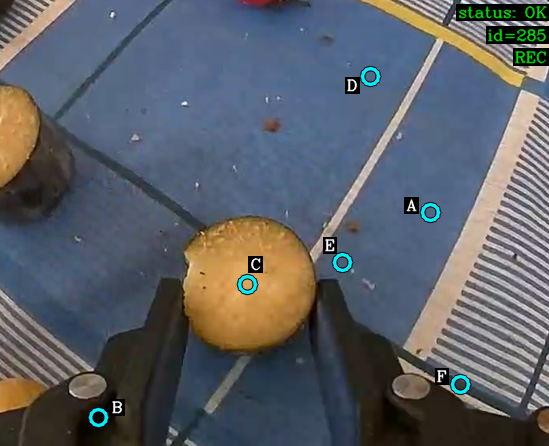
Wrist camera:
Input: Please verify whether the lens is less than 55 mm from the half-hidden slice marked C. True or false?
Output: False
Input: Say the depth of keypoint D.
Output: Seen from the camera, keypoint D lies at a depth of 159 mm.
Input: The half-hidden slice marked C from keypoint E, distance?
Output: In the real scene, the half-hidden slice marked C and keypoint E are separated by 38 mm, point to point.
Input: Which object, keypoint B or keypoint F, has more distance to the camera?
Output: Of the pair keypoint B and keypoint F, the one farther out is keypoint F.
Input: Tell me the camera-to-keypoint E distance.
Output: Measured from the camera, keypoint E is 140 mm away.
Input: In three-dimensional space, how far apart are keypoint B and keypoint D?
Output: As the crow flies, keypoint B to keypoint D is 134 mm.
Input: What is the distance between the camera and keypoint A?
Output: In camera coordinates, keypoint A has a depth of 146 mm.
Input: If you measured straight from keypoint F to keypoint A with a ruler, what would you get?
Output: Keypoint F and keypoint A sit about 53 mm from each other.
